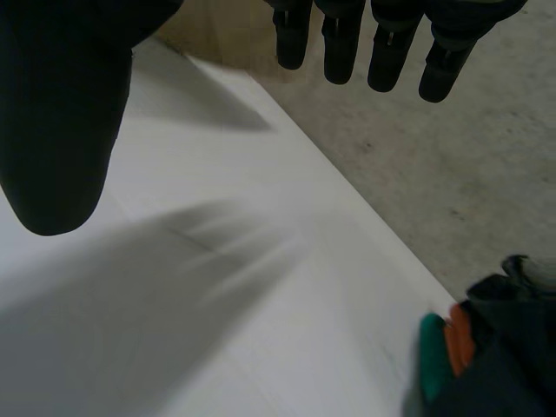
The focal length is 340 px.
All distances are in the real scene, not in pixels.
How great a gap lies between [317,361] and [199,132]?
9.72 inches

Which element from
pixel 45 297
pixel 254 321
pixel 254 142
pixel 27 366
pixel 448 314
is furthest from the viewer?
pixel 448 314

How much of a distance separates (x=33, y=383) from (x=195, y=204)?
0.162 m

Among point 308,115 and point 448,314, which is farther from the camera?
point 308,115

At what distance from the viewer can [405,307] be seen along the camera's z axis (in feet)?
1.408

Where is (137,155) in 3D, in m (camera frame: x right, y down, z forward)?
(-0.105, -0.039, 0.262)

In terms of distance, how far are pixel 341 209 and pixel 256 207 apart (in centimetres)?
22.0

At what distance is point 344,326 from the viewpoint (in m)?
0.299

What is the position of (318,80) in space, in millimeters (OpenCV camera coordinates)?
(88, -253, 690)

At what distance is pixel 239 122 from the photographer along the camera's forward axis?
0.463 metres

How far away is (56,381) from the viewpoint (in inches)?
5.11

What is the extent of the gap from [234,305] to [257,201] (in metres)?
0.138

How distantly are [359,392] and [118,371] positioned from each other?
180mm

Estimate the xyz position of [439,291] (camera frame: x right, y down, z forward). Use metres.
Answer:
(0.294, 0.154, 0.610)

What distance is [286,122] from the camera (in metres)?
0.663

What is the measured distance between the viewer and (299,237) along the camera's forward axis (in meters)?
0.354

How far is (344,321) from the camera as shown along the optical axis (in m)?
0.304

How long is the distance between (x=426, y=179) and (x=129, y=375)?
612mm

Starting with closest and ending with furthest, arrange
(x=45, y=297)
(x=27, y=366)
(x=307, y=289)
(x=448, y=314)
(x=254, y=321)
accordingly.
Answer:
1. (x=27, y=366)
2. (x=45, y=297)
3. (x=254, y=321)
4. (x=307, y=289)
5. (x=448, y=314)

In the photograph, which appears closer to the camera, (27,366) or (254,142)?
(27,366)

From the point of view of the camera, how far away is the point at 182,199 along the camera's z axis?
26.3 cm

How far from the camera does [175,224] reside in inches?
9.36
